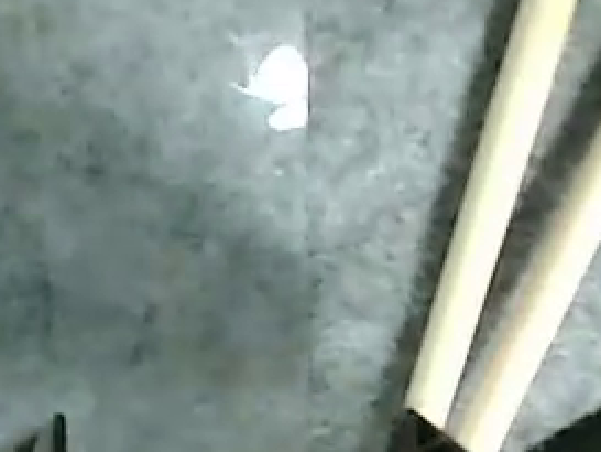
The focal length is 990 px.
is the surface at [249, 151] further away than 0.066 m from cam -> yes
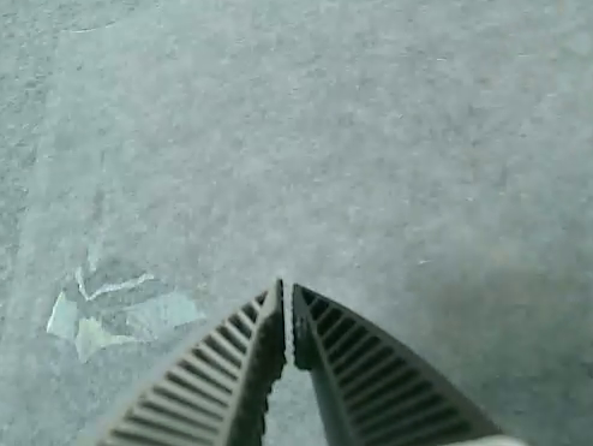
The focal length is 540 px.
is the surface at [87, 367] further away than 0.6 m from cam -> no
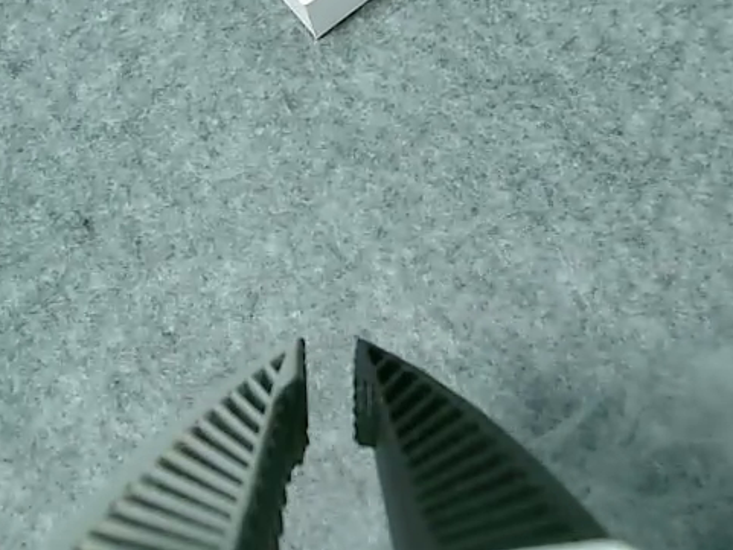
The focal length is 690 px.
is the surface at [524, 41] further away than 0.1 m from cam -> yes
